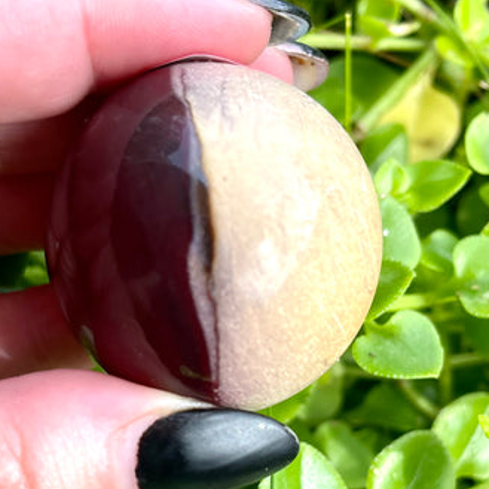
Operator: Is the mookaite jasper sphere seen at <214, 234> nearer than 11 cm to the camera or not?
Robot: no
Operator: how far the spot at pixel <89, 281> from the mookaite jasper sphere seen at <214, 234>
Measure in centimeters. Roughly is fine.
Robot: 2 cm
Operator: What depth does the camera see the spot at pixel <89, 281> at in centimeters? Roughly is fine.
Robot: 17 cm
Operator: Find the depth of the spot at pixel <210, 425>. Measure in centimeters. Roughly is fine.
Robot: 16 cm
